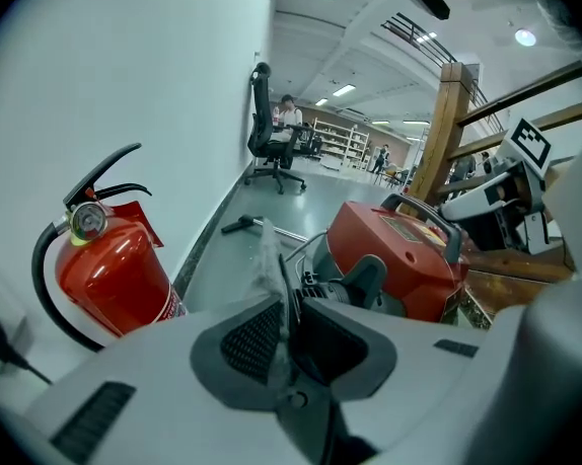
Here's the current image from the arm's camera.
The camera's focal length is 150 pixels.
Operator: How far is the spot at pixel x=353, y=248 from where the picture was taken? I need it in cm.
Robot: 17.2 centimeters.
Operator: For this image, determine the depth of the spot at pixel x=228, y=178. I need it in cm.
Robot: Around 98.9 centimeters.
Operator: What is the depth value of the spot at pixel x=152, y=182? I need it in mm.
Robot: The spot at pixel x=152, y=182 sits about 269 millimeters away.
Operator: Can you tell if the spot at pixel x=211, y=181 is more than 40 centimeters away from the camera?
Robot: Yes
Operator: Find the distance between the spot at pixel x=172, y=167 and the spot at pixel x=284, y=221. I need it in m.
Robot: Just about 0.725 meters.
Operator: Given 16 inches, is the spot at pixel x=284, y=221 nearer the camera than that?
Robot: No
